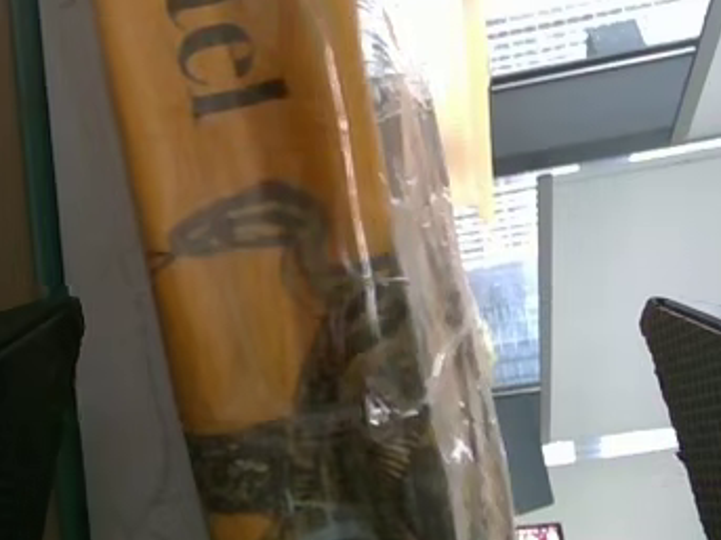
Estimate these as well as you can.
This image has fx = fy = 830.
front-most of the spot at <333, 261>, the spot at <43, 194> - The spot at <333, 261>
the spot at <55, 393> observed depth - 9 centimetres
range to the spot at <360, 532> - 7 centimetres
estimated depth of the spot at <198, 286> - 7 centimetres
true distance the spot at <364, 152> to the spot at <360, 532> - 3 centimetres
